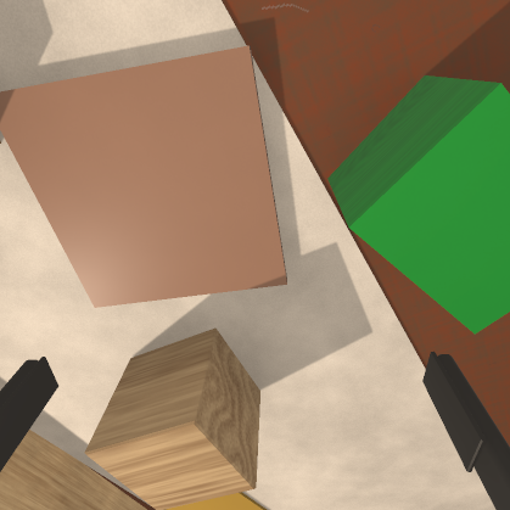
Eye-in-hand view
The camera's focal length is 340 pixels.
sideways and up-down TCP shift to the tile located at (152, 177): 1.7 in left, then 1.1 in up.
the block located at (181, 424) sideways correction: 1.2 in left.
EE-frame vertical error the block located at (469, 200): 1.4 in up.
